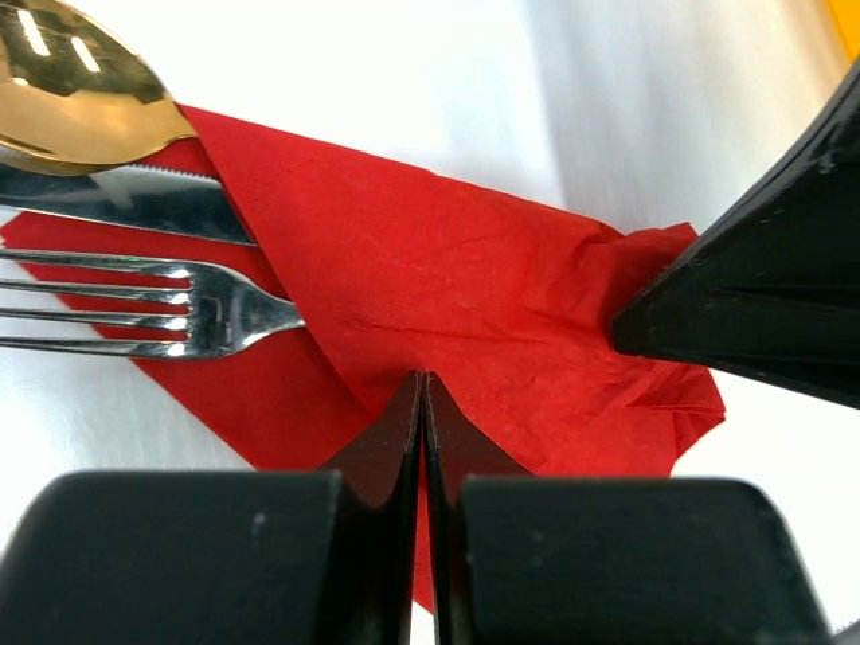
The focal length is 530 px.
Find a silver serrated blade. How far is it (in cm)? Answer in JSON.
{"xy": [148, 198], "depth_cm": 13.8}
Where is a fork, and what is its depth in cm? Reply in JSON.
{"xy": [229, 315], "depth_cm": 14.4}
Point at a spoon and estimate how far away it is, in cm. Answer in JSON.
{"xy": [85, 108], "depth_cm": 12.5}
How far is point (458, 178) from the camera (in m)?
0.172
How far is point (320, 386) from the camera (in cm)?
14.9
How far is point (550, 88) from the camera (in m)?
0.186
